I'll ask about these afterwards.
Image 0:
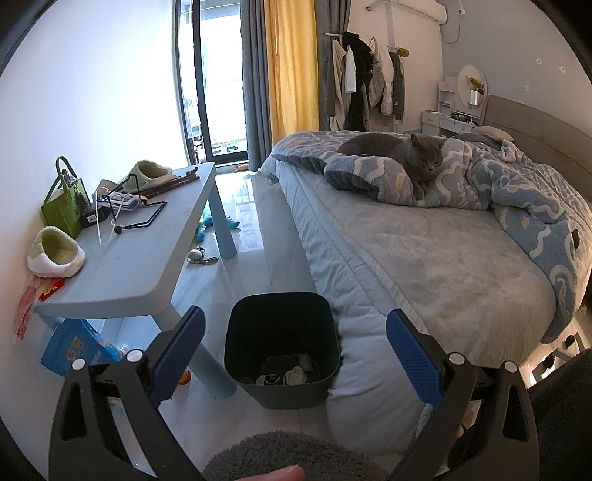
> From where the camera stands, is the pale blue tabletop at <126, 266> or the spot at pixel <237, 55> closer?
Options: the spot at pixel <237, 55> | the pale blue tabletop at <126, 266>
the pale blue tabletop at <126, 266>
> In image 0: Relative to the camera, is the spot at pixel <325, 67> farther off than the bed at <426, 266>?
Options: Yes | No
Yes
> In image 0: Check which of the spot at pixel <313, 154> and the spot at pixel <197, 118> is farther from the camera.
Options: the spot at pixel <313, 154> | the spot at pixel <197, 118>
the spot at pixel <197, 118>
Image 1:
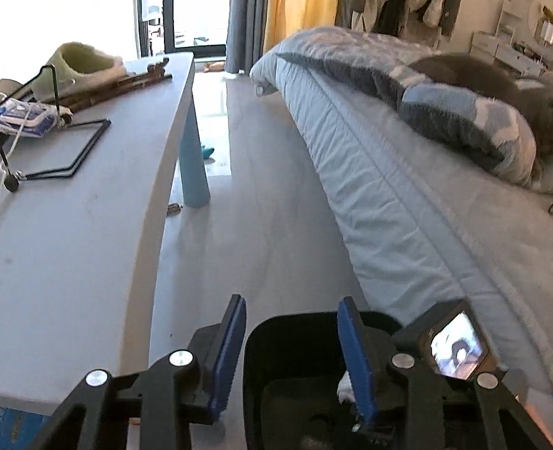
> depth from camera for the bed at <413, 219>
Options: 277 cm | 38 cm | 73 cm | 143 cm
38 cm
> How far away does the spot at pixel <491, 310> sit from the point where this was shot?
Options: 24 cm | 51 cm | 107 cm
24 cm
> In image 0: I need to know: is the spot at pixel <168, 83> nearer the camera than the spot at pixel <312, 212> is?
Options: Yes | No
No
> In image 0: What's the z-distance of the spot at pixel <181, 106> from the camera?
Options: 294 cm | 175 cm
175 cm
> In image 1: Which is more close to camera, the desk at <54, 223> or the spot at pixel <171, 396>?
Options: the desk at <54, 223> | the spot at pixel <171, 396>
the spot at pixel <171, 396>
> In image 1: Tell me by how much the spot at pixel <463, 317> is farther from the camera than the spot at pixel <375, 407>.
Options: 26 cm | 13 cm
13 cm
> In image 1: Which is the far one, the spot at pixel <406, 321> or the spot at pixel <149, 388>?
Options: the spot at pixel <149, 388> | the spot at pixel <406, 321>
the spot at pixel <406, 321>
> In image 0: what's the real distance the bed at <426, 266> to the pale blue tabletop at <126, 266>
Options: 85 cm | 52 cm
52 cm
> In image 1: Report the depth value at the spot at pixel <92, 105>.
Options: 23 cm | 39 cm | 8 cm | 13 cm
39 cm
